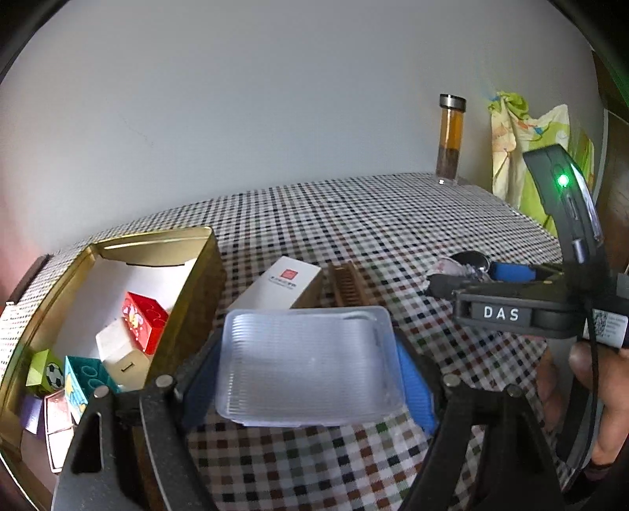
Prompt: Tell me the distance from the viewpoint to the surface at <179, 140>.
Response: About 33.7 cm.

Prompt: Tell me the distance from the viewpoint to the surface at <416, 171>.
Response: About 50.8 cm.

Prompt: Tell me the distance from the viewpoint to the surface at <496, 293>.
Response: About 10.1 cm.

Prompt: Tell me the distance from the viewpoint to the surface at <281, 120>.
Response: About 37.1 cm.

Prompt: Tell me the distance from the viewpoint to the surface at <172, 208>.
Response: About 40.2 cm.

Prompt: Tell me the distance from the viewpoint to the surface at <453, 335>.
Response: About 16.4 cm.

